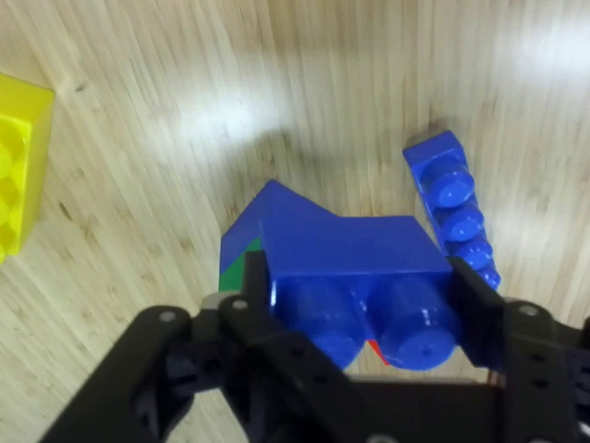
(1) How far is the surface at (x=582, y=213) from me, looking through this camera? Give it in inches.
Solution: The range from the camera to the surface at (x=582, y=213) is 13.3 in.
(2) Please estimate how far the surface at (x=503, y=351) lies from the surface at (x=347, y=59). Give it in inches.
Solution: A string stretched from the surface at (x=503, y=351) to the surface at (x=347, y=59) would measure 7.5 in.
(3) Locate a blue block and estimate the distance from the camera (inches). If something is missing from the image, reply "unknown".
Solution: (x=353, y=246), 6.2 in
